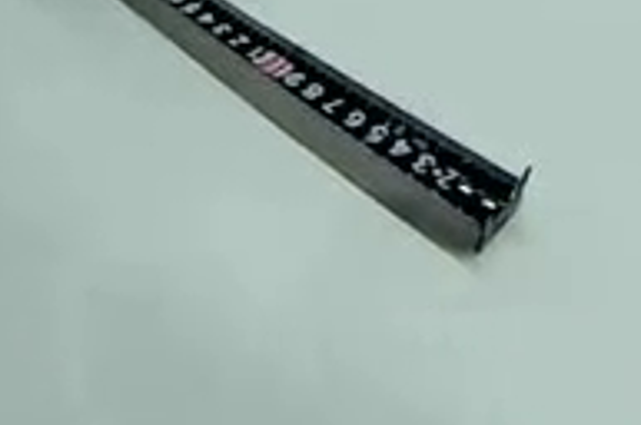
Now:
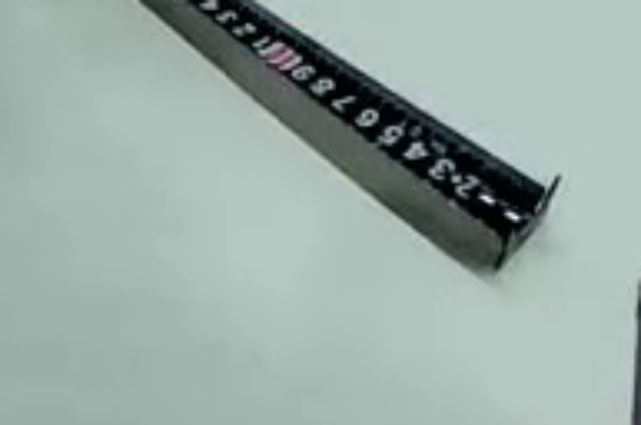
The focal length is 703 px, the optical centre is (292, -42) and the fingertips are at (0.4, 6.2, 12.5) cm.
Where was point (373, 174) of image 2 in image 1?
[363, 171]
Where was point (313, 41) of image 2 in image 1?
[302, 49]
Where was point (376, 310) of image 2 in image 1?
[368, 294]
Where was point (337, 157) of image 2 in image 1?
[330, 157]
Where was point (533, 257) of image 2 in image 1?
[509, 242]
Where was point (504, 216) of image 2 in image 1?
[481, 204]
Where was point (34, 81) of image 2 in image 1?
[42, 93]
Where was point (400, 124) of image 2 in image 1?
[385, 124]
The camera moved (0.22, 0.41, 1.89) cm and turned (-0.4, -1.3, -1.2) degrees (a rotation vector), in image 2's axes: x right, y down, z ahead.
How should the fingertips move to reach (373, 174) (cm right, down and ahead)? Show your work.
Match in image 1: (363, 171)
Lens distortion: small
With the camera's turn undone = (363, 171) rotated by (0.4, 1.3, 1.2) degrees = (375, 168)
Parallax in y = 168 - 174 = -6 px, too small to triangulate
Depth by eye ~ 20.5 cm
Right of the camera ~ 2.5 cm
Down from the camera ~ 6.5 cm
Offset = (right, down, depth) - fingertips = (2.5, 6.5, 20.5) - (0.4, 6.2, 12.5) = (2.1, 0.3, 8.0) cm
Would closing now pinch that exact spot? no
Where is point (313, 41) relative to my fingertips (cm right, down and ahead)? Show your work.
Match in image 1: (302, 49)
Lens distortion: small
With the camera's turn undone = (302, 49) rotated by (0.4, 1.3, 1.2) degrees = (316, 44)
Parallax in x = 316 - 313 = 3 px, too small to triangulate
Depth by eye ~ 24.4 cm
Right of the camera = (x - centre x) * depth / focal length = (313 - 292) * 24.4 / 703 = 0.7 cm
Down from the camera = (y - centre y) * depth / focal length = (41 - (-42)) * 24.4 / 703 = 2.9 cm
Offset = (right, down, depth) - fingertips = (0.7, 2.9, 24.4) - (0.4, 6.2, 12.5) = (0.3, -3.3, 11.9) cm
Would closing now pinch that exact spot? no
